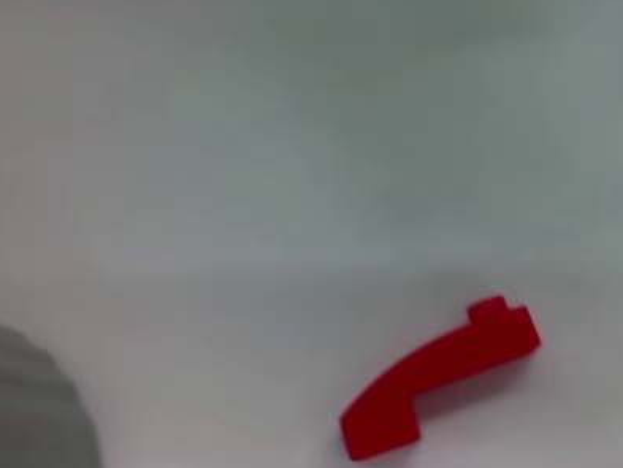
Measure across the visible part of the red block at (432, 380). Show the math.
True span ≈ 4.9 cm
Opposite edges: (345, 447), (527, 309)
Apparent span = sqrt((527 - 345)^2 + (447 - 309)^2) = 228 px
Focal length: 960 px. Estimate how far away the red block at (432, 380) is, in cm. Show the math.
Distance = focal length * true span / apparent span = 960 * 4.9 / 228 = 20.6 cm
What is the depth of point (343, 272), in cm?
22.8
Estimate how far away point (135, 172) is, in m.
0.238
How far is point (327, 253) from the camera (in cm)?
22.9
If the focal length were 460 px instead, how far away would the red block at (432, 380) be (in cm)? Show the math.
Distance = focal length * true span / apparent span = 460 * 4.9 / 228 = 9.9 cm
